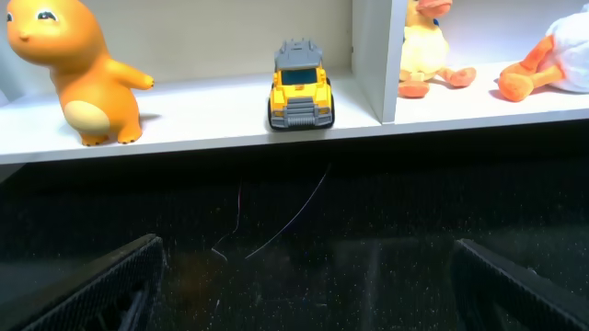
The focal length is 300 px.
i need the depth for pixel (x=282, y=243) 30.6 cm
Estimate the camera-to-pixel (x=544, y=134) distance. 44.8 cm
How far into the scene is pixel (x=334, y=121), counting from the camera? 31.0 cm
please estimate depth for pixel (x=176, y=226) 33.9 cm
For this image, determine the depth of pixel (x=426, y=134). 47.2 cm
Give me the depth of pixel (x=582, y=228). 29.4 cm
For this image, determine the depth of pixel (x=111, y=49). 44.8 cm
